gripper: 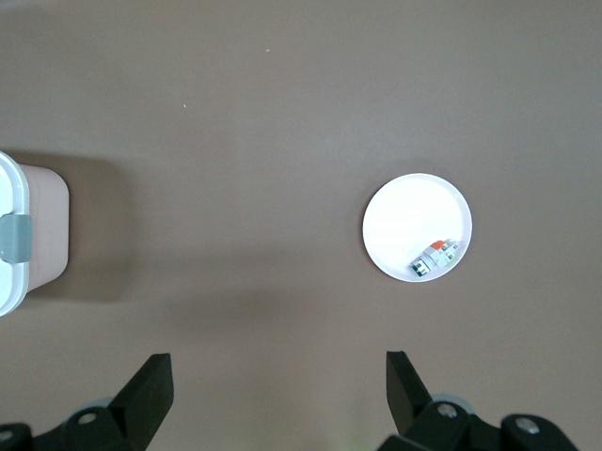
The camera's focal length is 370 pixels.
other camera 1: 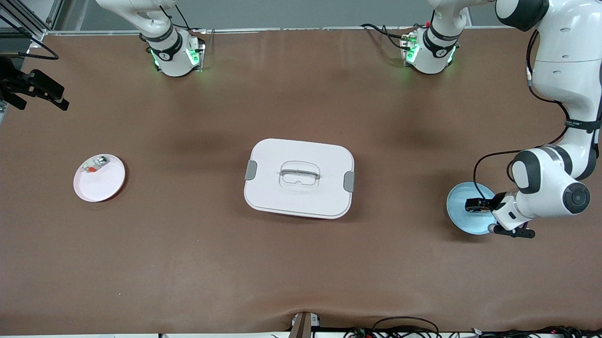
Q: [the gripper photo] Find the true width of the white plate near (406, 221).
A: 18 cm
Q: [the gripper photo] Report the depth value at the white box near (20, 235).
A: 48 cm
